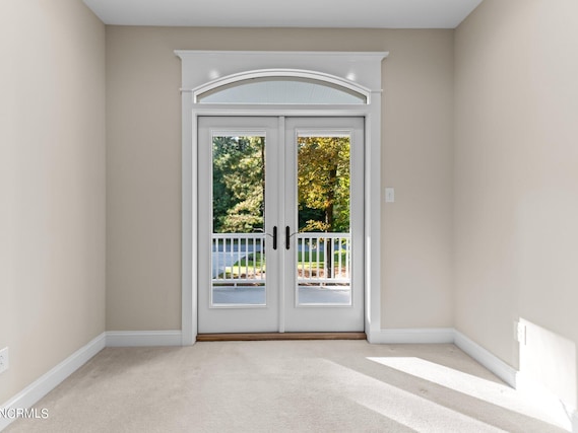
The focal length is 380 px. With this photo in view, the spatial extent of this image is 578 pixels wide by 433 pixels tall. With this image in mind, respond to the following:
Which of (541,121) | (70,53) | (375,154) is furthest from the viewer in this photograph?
(375,154)

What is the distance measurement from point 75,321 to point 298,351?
5.69ft

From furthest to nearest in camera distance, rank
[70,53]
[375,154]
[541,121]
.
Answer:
[375,154] → [70,53] → [541,121]

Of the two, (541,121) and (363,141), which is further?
(363,141)

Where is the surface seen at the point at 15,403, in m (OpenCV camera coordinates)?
(-1.54, 1.06, 2.09)

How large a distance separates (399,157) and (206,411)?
2.51 m

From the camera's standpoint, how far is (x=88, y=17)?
115 inches

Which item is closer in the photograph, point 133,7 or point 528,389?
point 528,389

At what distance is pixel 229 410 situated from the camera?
2.20 m

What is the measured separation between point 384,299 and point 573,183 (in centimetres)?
175

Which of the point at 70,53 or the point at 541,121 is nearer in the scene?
the point at 541,121

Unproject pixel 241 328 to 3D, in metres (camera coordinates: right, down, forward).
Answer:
(-0.44, 1.04, 3.47)

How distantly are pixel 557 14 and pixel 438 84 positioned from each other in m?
1.23

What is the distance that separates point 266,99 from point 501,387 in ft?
9.33

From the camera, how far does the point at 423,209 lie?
11.0ft

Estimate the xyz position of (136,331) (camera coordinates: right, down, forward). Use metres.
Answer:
(-1.33, 1.00, 3.24)

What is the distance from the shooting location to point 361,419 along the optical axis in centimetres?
211

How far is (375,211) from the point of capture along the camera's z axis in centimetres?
335

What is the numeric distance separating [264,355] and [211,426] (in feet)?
3.36

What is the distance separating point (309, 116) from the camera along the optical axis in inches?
135

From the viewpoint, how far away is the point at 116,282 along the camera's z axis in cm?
324

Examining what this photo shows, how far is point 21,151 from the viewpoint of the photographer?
2145mm

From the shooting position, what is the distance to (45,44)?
2.38 metres
